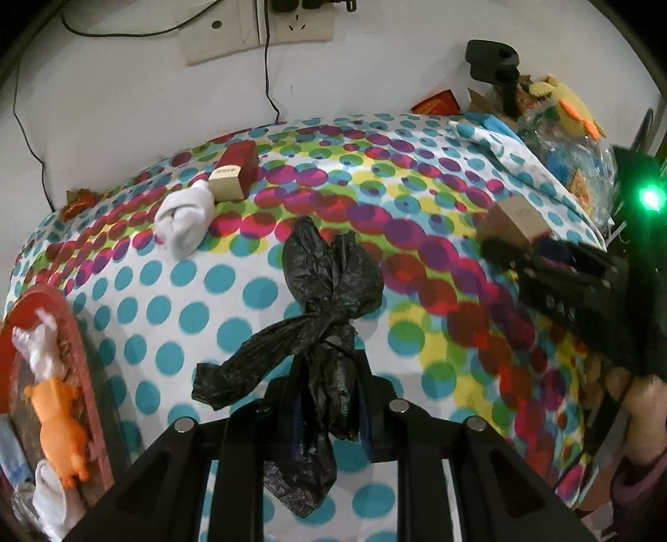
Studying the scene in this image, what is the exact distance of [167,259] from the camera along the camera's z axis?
179mm

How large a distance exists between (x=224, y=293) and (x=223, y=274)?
15 mm

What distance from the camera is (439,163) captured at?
9.49 inches

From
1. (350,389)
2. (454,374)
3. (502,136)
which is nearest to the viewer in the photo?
(350,389)

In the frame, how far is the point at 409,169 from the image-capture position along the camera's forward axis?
232mm

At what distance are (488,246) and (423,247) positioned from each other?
5.2 centimetres

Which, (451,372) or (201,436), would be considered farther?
(451,372)

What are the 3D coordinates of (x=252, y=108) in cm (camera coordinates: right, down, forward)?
(-9.6, -22.2, 25.0)

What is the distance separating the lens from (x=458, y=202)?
21.1 centimetres

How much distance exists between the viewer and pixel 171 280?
17.0cm

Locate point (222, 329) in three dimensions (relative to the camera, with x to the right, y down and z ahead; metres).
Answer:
(-0.068, 0.027, 0.153)

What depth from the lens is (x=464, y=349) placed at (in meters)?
0.146

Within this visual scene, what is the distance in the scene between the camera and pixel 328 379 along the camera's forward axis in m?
0.088

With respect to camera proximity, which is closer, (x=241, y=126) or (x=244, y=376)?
(x=244, y=376)

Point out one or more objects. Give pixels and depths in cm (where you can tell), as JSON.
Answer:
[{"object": "black bag", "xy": [329, 292], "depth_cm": 10.1}, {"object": "sock", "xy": [185, 220], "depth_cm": 16.2}, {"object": "dotted cloth", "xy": [188, 300], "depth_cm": 16.3}, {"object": "red box", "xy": [235, 175], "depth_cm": 18.5}, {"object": "red tray", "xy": [78, 345]}]

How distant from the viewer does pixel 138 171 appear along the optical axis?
249mm

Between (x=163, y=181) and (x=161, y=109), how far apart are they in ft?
0.314

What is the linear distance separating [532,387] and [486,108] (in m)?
0.403
